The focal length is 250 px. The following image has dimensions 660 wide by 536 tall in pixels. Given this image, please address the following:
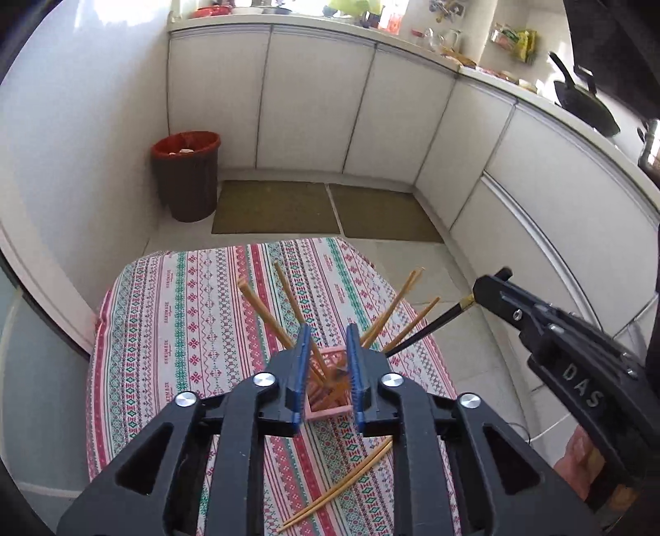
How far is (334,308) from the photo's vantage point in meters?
0.44

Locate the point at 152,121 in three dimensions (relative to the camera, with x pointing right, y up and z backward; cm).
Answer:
(-63.3, 52.6, -62.5)

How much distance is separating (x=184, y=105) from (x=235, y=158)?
0.35 meters

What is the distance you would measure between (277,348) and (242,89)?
923mm

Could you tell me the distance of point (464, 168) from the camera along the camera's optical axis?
0.87 m

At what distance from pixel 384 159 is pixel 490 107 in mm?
568

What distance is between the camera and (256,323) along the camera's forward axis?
1.271ft

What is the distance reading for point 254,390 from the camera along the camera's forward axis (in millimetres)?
71

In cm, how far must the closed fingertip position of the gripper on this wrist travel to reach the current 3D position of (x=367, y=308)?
33.3

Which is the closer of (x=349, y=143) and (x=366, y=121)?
(x=366, y=121)

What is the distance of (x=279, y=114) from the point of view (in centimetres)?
86.6

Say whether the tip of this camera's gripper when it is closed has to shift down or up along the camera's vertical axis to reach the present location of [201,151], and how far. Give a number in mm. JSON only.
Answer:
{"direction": "up", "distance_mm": 411}

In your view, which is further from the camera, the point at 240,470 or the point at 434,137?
the point at 434,137

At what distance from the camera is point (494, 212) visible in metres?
0.74

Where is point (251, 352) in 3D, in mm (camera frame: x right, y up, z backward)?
(-118, -125, -355)

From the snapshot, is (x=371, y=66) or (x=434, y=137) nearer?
(x=371, y=66)

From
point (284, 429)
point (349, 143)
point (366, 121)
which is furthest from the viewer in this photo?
point (349, 143)

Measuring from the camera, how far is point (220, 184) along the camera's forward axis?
41.64 inches

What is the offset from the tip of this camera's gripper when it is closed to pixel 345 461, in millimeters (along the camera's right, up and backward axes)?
(21, -225, -141)

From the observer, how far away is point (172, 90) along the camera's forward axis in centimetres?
65.7

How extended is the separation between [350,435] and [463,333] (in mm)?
643

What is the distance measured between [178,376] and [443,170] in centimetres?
117.7

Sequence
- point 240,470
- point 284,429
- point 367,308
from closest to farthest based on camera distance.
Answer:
point 240,470 < point 284,429 < point 367,308

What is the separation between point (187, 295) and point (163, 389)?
0.551ft

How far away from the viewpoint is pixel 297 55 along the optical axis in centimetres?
68.3

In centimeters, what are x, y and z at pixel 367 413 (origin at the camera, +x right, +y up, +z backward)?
(1.1, -4.3, -6.6)

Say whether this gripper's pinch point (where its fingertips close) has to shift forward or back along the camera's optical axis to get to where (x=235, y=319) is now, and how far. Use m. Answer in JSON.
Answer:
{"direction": "forward", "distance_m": 0.252}
